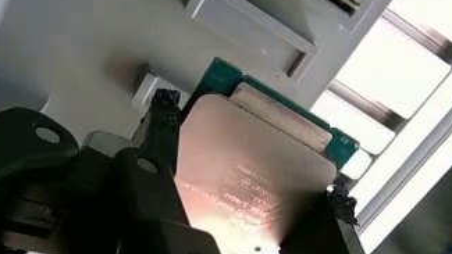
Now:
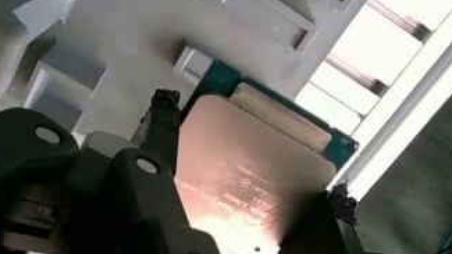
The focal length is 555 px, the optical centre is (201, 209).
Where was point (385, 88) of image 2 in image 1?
[403, 121]
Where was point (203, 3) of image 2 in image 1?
[170, 17]
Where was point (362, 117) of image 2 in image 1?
[373, 156]
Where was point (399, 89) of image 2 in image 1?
[420, 123]
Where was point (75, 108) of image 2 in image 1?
hidden
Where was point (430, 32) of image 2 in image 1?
out of view
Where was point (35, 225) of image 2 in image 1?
on the gripper
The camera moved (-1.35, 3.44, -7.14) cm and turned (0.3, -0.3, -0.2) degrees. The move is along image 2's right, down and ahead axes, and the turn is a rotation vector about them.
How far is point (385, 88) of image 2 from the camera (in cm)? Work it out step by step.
Match in image 1: (403, 121)
Lens distortion: small
Without the rotation = (403, 121) rotated by (-0.3, 0.3, 0.2) degrees = (406, 125)
Disparity in y = 125 - 88 = 37 px
Pixels from centre = 125 - 209 = -84 px
Depth = (focal length * move down - pixels from centre * move ahead) / disparity = (555 * 3.44 - (-84) * (-7.14)) / 37 = (1909.2 - 599.76) / 37 = 1309.44 / 37 = 35.4 cm
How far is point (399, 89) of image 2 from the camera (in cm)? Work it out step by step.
Match in image 1: (420, 123)
Lens distortion: small
Without the rotation = (420, 123) rotated by (-0.3, 0.3, 0.2) degrees = (423, 127)
Disparity in y = 127 - 89 = 38 px
Pixels from centre = 127 - 209 = -82 px
Depth = (focal length * move down - pixels from centre * move ahead) / disparity = (555 * 3.44 - (-82) * (-7.14)) / 38 = (1909.2 - 585.48) / 38 = 1323.72 / 38 = 34.8 cm
